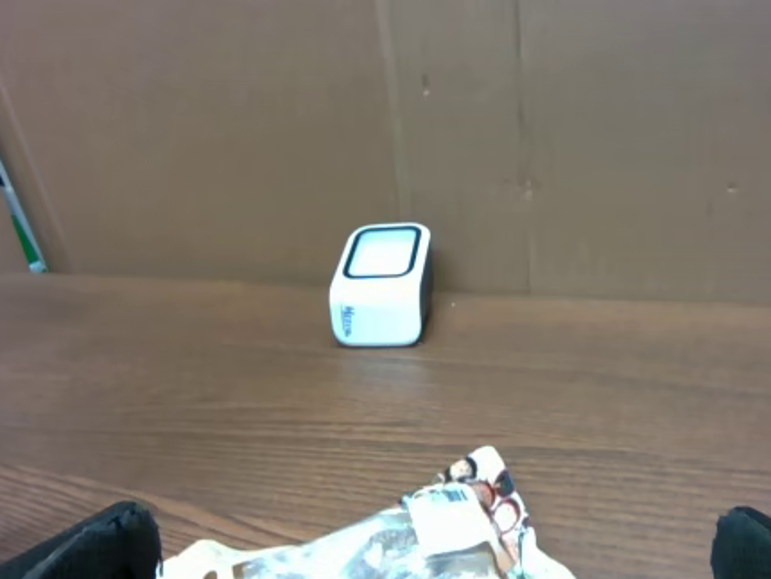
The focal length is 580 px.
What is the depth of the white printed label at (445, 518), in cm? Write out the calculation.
Real size ≈ 3.6 cm
Endpoints: (415, 528), (480, 507)
Size in pixels = sqrt((480 - 415)^2 + (528 - 507)^2) = 68 px
Distance = focal length * real size / size in pixels = 580 * 3.6 / 68 = 30.7 cm
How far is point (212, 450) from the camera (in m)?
0.441
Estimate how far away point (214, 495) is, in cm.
39.2
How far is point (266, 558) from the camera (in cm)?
29.8
